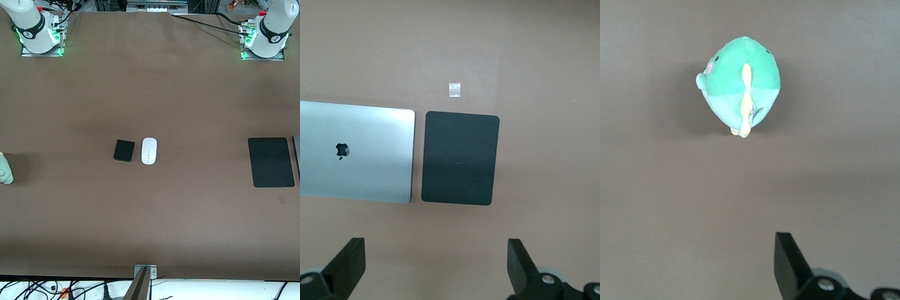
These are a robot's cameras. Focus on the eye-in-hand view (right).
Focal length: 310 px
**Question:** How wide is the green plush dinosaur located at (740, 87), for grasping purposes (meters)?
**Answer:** 0.105 m

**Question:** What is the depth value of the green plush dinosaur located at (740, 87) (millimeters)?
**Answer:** 395 mm

